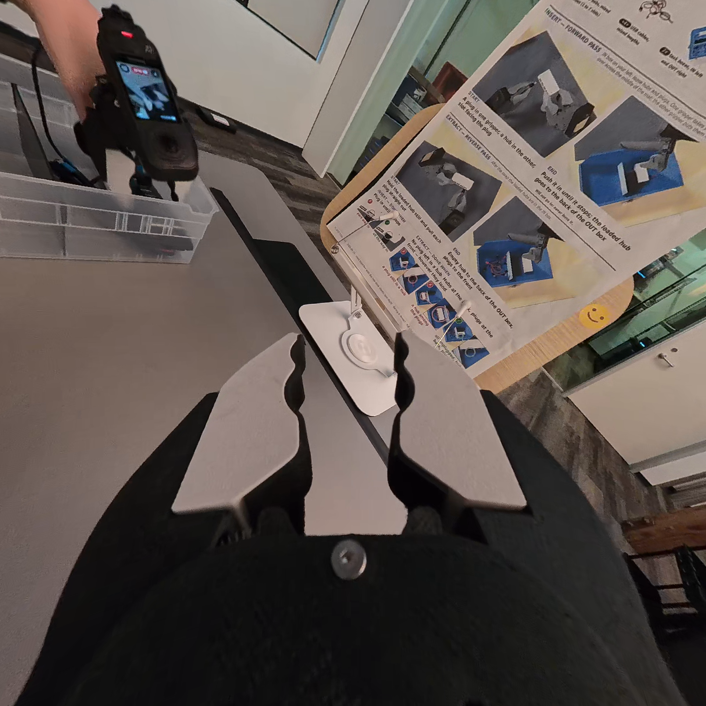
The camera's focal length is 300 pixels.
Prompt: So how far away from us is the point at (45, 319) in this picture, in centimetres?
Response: Maybe 28.6cm.

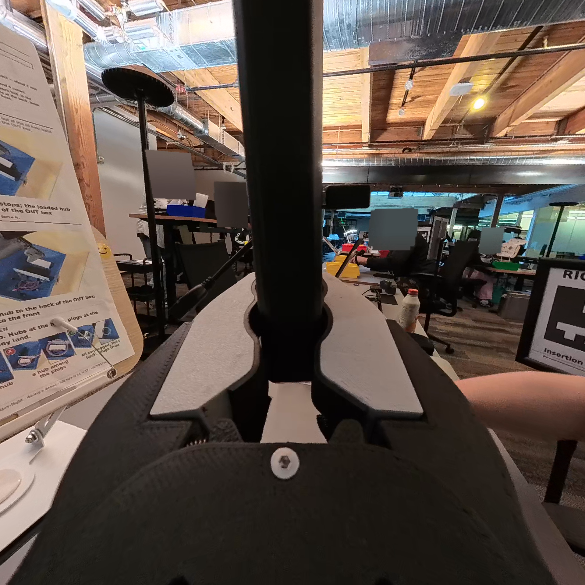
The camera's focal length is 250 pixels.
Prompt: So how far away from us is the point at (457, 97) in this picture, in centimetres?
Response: Maybe 351.8cm.

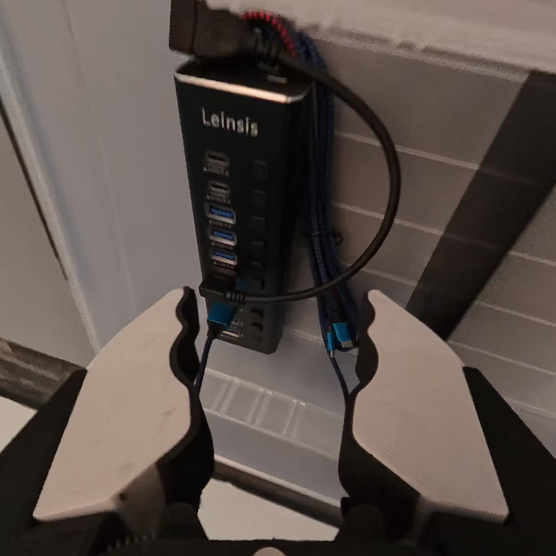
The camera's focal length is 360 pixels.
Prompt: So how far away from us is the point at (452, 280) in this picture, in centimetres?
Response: Maybe 19.5cm.

